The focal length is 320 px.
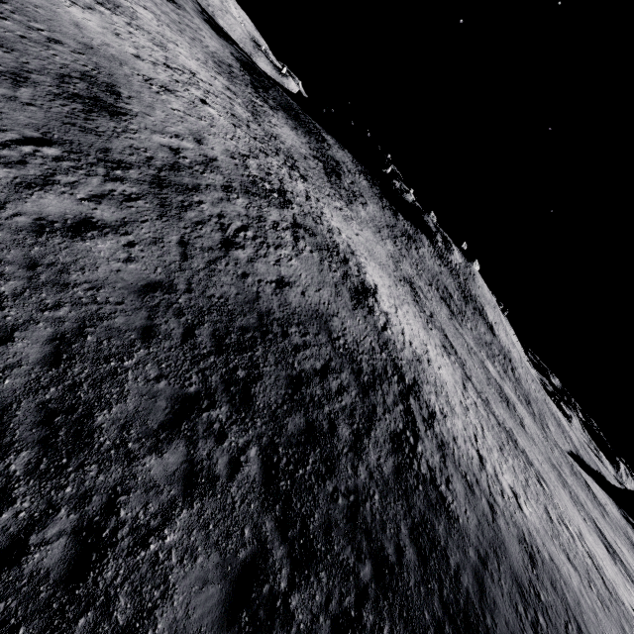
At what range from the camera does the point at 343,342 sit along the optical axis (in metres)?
15.7

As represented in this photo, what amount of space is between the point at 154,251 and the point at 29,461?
7.21 metres

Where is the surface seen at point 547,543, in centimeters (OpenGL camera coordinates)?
(1247, -1225, -1716)

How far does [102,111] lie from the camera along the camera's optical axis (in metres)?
13.7

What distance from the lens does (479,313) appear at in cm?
7344

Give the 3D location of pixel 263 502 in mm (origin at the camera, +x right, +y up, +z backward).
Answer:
(-1365, -4697, -8016)

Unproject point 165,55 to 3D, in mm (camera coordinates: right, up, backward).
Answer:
(-11482, 19840, -24094)

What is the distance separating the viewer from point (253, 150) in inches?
1029

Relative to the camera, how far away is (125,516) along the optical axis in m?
6.15

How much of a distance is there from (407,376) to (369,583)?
11.4 metres

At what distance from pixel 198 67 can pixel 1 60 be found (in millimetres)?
25020

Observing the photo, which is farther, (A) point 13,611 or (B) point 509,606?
(B) point 509,606

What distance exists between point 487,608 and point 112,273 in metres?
15.9

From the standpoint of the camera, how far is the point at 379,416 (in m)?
13.6

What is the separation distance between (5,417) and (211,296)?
6.49 m

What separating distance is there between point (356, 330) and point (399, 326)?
7.90 m

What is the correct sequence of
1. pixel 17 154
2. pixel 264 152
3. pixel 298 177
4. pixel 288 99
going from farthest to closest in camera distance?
1. pixel 288 99
2. pixel 298 177
3. pixel 264 152
4. pixel 17 154

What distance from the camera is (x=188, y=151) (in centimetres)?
1705

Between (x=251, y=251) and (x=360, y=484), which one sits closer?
(x=360, y=484)

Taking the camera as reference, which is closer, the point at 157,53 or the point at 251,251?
the point at 251,251

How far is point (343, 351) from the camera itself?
49.6 feet

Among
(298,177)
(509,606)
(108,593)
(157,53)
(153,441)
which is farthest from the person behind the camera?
(298,177)

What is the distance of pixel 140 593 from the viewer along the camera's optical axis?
5609mm
